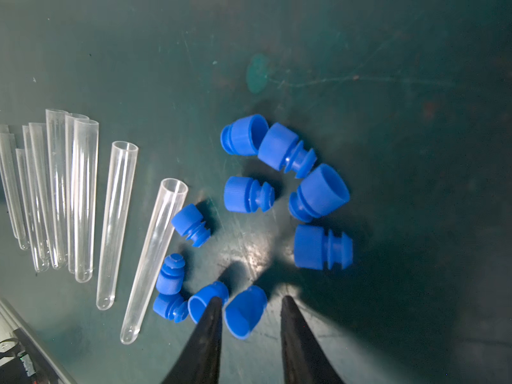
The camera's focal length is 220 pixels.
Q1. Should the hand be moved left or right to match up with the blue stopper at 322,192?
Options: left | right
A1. right

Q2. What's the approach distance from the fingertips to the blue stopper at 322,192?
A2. 6mm

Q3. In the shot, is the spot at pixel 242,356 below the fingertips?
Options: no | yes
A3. yes

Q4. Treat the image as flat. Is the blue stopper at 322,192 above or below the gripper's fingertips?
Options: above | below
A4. above

